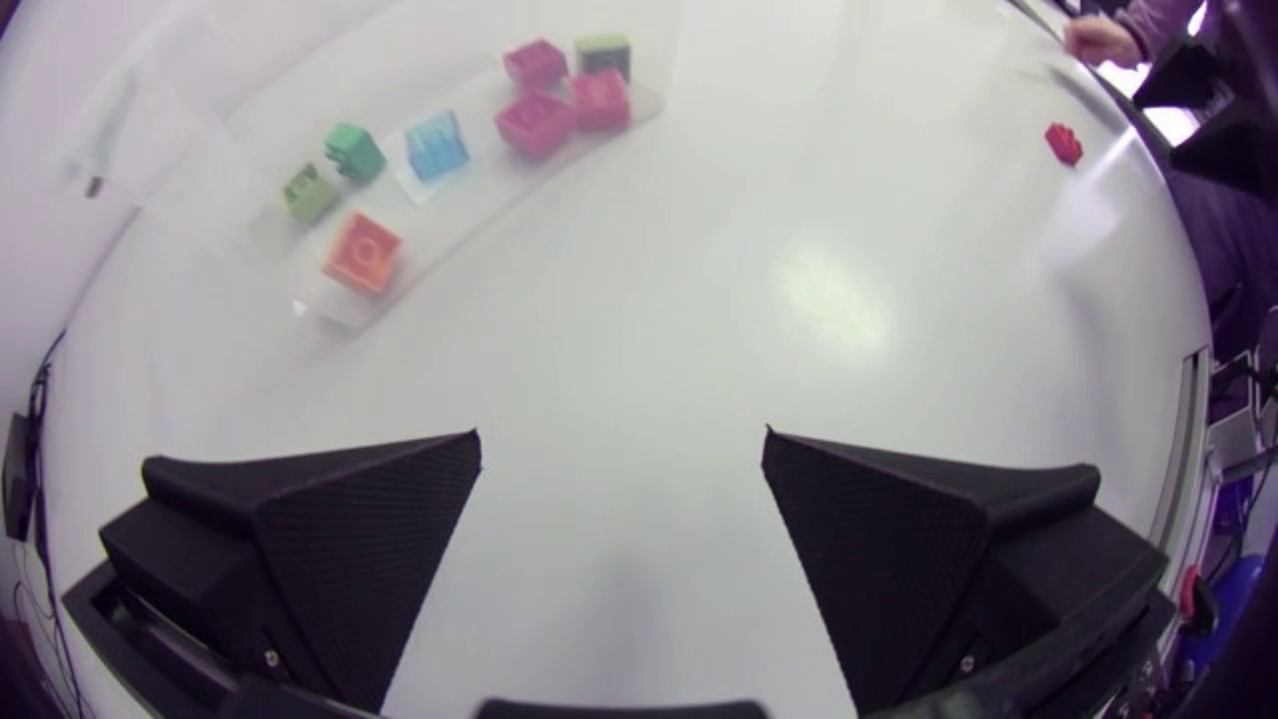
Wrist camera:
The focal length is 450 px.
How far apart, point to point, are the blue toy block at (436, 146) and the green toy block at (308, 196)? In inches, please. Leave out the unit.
2.2
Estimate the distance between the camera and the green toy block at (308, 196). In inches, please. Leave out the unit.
5.3
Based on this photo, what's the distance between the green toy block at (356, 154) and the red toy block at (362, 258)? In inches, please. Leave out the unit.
2.3
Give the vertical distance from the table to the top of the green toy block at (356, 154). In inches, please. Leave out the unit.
3.9
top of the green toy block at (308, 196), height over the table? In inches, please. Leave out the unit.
3.7
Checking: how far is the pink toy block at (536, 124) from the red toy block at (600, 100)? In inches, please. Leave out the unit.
1.5
